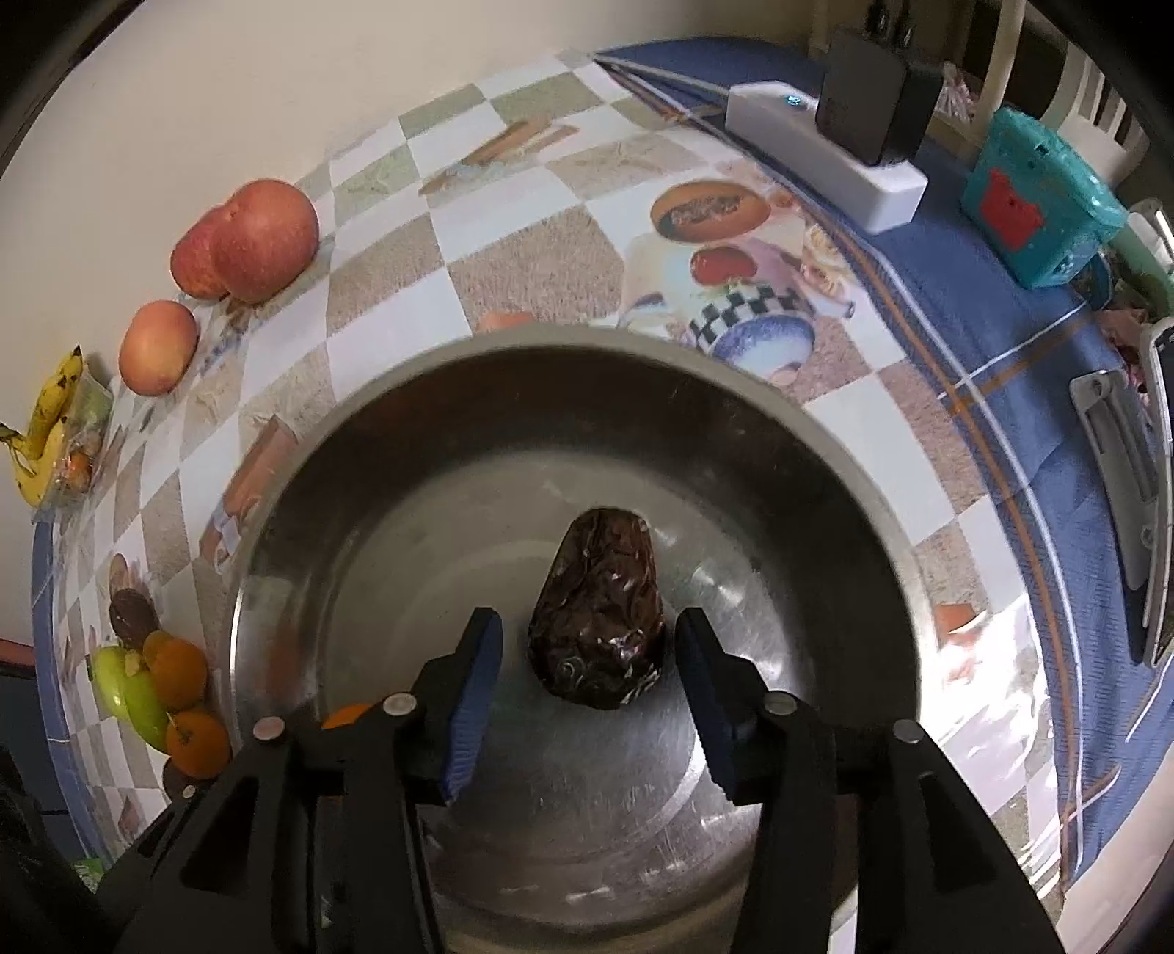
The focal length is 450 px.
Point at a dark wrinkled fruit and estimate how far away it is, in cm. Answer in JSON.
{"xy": [599, 609], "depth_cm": 10.7}
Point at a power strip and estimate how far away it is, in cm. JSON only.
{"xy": [822, 158], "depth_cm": 14.4}
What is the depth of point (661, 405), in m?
0.127
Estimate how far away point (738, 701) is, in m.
0.077
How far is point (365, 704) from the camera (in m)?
0.141
